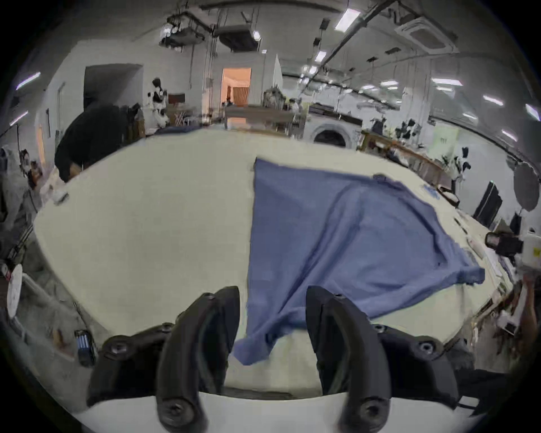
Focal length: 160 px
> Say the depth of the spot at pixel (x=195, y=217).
It's about 0.273 m away.
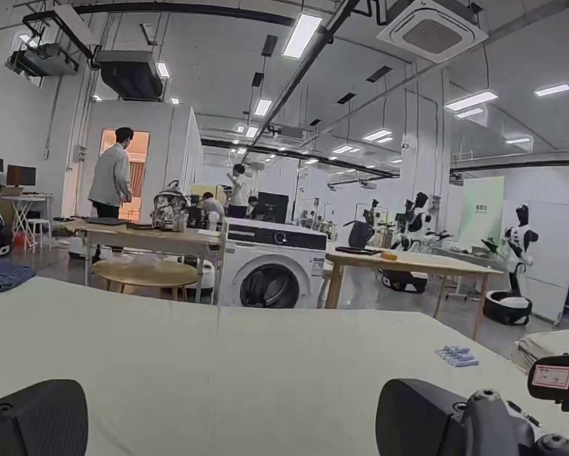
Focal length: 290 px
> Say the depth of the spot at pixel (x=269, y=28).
It's about 6.106 m away.
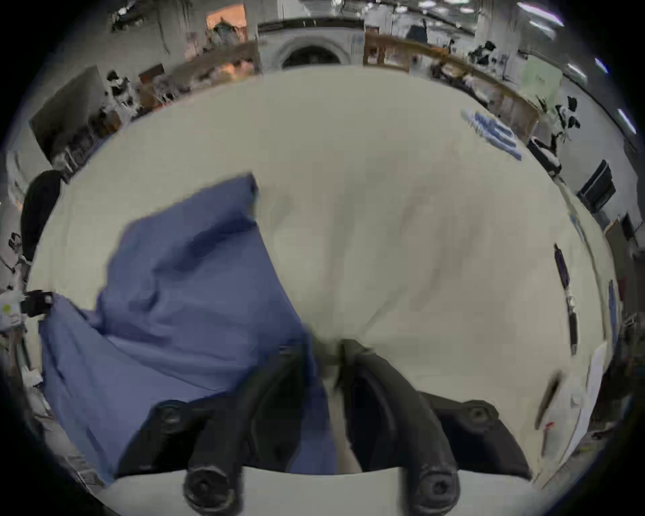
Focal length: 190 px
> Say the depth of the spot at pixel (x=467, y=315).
It's about 0.106 m away.
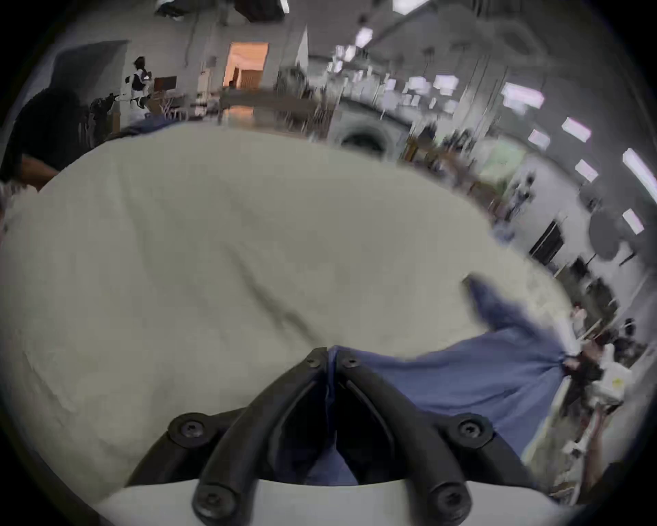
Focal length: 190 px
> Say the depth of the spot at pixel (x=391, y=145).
It's about 1.270 m away.
